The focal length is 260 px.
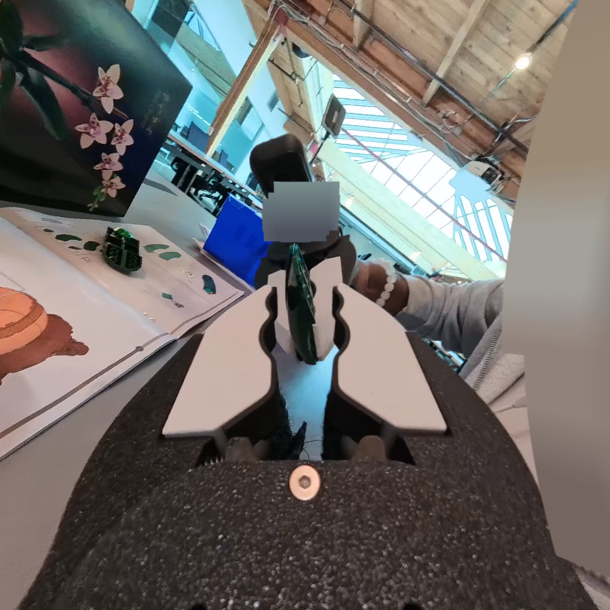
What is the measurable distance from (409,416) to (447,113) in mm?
4941

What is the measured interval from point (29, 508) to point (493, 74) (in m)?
4.49

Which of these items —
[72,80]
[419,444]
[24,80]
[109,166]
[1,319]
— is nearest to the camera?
[419,444]

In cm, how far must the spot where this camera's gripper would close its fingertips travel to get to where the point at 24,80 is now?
25.9

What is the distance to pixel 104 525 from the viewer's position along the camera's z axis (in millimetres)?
48

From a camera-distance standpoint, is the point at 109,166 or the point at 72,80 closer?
the point at 72,80

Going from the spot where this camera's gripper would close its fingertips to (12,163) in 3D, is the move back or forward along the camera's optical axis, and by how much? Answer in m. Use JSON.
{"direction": "forward", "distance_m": 0.067}

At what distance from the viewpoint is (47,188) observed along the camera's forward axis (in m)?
0.25

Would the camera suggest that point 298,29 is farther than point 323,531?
Yes

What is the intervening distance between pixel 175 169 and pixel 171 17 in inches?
109.02

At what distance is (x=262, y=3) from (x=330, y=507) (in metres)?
5.76

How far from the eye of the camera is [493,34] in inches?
100.78

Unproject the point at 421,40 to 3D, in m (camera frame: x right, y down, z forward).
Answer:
(1.445, -3.282, 3.175)

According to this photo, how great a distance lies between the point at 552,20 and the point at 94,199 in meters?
3.79

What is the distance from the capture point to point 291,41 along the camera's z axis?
13.113 ft

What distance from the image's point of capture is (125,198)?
0.33 meters

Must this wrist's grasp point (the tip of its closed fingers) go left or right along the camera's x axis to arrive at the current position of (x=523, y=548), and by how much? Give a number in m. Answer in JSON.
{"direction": "right", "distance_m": 0.038}

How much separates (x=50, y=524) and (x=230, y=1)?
21.226 feet

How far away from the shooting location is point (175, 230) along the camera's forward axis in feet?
1.49

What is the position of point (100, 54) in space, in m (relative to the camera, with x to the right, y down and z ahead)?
(-0.170, -0.208, 0.213)

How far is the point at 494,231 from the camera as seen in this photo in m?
4.98

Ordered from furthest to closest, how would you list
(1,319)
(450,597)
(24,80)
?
(24,80) → (1,319) → (450,597)

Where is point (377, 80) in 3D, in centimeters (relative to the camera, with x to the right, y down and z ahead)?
(104.3, -321.4, 365.9)

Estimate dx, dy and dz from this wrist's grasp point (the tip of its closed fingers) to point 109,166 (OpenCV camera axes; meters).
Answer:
(-0.218, -0.145, 0.140)

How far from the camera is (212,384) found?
0.246 feet

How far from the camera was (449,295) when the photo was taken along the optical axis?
0.39m

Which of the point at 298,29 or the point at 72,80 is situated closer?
the point at 72,80
